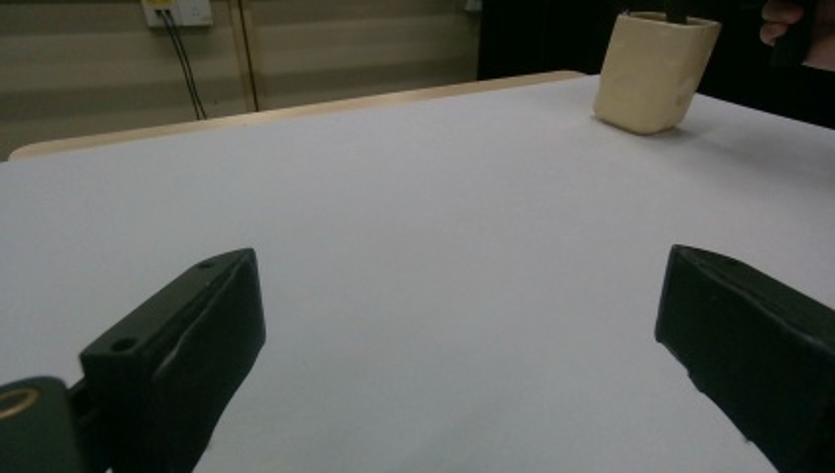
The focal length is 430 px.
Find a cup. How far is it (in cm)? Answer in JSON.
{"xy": [658, 52], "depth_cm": 41.2}
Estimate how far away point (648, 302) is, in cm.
24.3
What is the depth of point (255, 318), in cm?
8.5
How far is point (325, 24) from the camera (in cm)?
150.2
